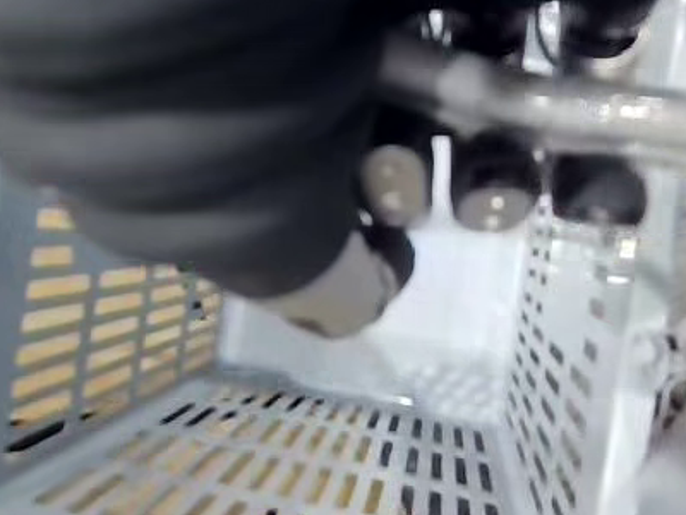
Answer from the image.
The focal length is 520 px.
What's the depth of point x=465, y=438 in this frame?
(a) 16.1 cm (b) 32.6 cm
(b) 32.6 cm
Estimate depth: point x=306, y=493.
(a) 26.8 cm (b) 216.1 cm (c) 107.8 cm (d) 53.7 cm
(a) 26.8 cm
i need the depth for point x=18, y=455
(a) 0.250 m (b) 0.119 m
(a) 0.250 m
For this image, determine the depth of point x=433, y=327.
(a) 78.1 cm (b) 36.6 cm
(b) 36.6 cm
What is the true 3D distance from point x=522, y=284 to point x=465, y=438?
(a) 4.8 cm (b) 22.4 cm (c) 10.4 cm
(c) 10.4 cm
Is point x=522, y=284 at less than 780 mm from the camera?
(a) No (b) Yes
(b) Yes
